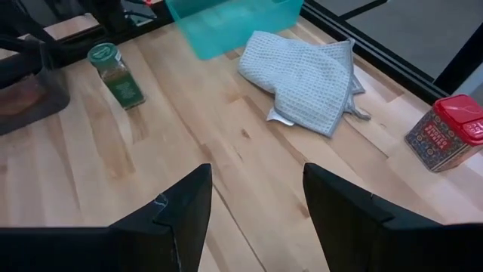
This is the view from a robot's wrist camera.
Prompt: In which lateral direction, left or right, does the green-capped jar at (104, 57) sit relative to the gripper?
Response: left

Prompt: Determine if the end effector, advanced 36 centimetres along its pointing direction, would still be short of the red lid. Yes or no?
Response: No.

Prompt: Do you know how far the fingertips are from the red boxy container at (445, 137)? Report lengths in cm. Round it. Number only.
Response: 31

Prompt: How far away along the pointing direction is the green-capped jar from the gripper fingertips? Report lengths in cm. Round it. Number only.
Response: 28

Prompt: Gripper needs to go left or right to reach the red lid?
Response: right

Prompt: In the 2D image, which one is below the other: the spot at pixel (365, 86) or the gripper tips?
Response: The gripper tips.

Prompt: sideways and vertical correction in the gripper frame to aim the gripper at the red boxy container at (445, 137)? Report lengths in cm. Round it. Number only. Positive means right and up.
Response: (24, -5)

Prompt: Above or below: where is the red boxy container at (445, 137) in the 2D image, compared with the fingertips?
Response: Above.

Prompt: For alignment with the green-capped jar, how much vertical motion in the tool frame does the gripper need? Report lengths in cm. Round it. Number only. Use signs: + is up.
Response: 4

